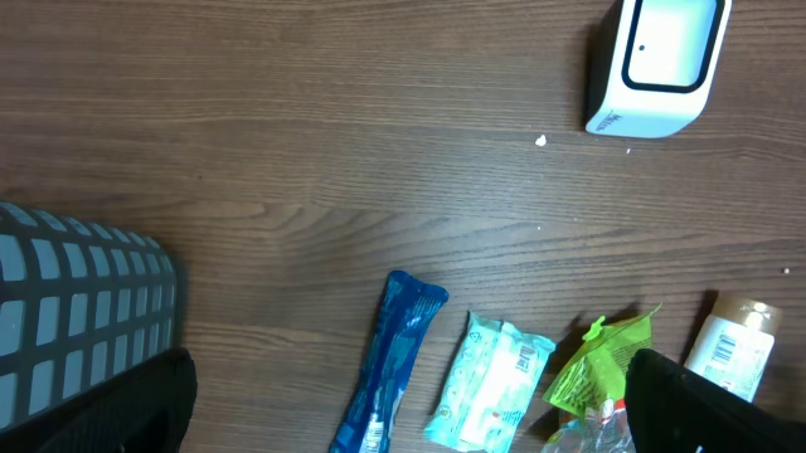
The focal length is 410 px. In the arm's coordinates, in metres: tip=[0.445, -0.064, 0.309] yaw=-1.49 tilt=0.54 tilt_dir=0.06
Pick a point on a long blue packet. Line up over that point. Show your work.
Long blue packet: at (416, 300)
Going straight down, the gripper lands at: (399, 290)
Error right in the image ≈ 0.015 m
Error up in the image ≈ -0.008 m
Image right, in the arm's axes = (cos(yaw), sin(yaw)) = (cos(-1.49), sin(-1.49)) = (0.081, -0.997)
Image up, in the arm's axes = (-sin(yaw), cos(yaw)) = (0.997, 0.081)
Move = error right · image right + error up · image up = 0.015 · (0.081, -0.997) + (-0.008) · (0.997, 0.081) = (-0.007, -0.016) m
Goal = tip + move = (0.445, -0.064) + (-0.007, -0.016) = (0.438, -0.080) m
Length of the move = √((-0.007)² + (-0.016)²) = 0.017 m
Lined up already (within 0.02 m)? 0.017 < 0.02, so yes
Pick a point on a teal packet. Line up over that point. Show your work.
Teal packet: at (501, 356)
Going straight down, the gripper lands at: (399, 290)
Error right in the image ≈ 0.093 m
Error up in the image ≈ -0.060 m
Image right, in the arm's axes = (cos(yaw), sin(yaw)) = (cos(-1.49), sin(-1.49)) = (0.081, -0.997)
Image up, in the arm's axes = (-sin(yaw), cos(yaw)) = (0.997, 0.081)
Move = error right · image right + error up · image up = 0.093 · (0.081, -0.997) + (-0.060) · (0.997, 0.081) = (-0.052, -0.098) m
Goal = tip + move = (0.445, -0.064) + (-0.052, -0.098) = (0.393, -0.162) m
Length of the move = √((-0.052)² + (-0.098)²) = 0.111 m
Lined up already (within 0.02 m)? 0.111 ≥ 0.02, so no
